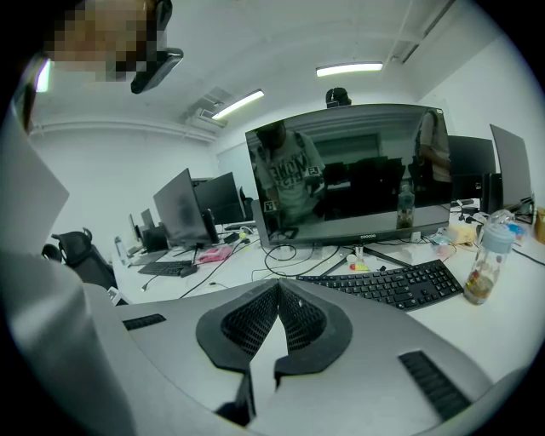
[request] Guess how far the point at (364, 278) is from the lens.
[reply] Around 27.6 centimeters.
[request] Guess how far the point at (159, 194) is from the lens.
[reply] Around 66.6 centimeters.
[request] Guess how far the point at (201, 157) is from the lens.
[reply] Around 314.6 centimeters.
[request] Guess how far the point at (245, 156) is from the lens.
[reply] Around 311.1 centimeters.
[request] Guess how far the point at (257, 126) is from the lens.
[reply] Around 278.3 centimeters.
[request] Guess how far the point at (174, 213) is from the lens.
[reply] Around 63.5 centimeters.
